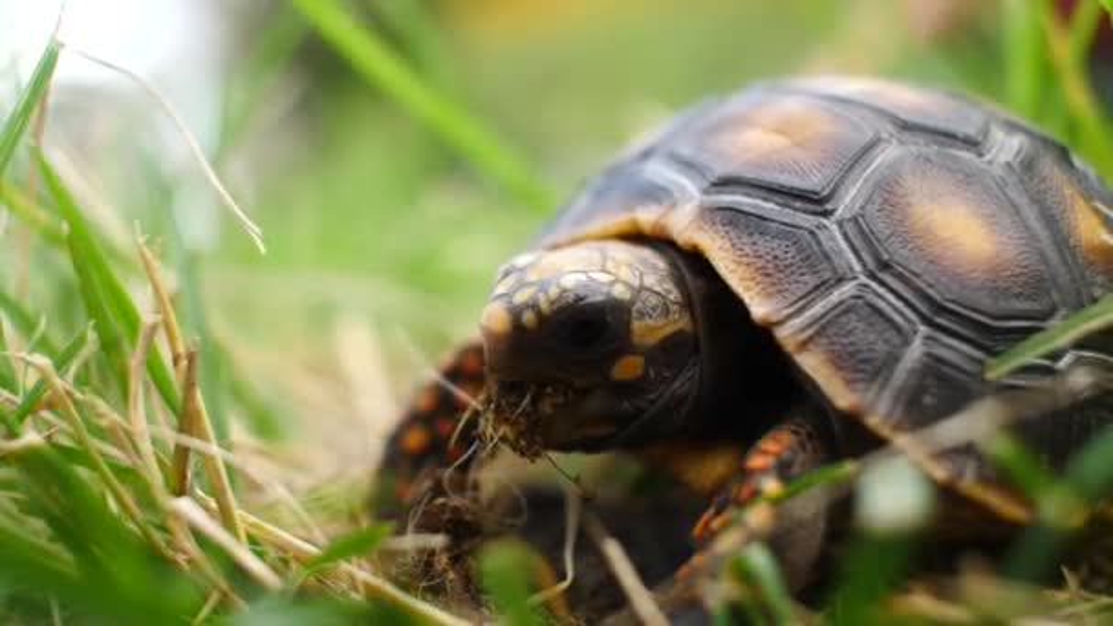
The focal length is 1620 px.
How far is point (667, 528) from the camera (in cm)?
26.4
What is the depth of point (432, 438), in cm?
28.0
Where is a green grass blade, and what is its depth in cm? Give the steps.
Location: (105, 291)
Edge pixels: (37, 152), (172, 410)
Size in pixels = sqrt((172 - 37)^2 + (410 - 152)^2) = 291 px
Physical size ≈ 4.0 cm
Distance = focal length * physical size / size in pixels = 1620 * 4.0 / 291 = 22.3 cm
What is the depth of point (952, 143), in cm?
25.0
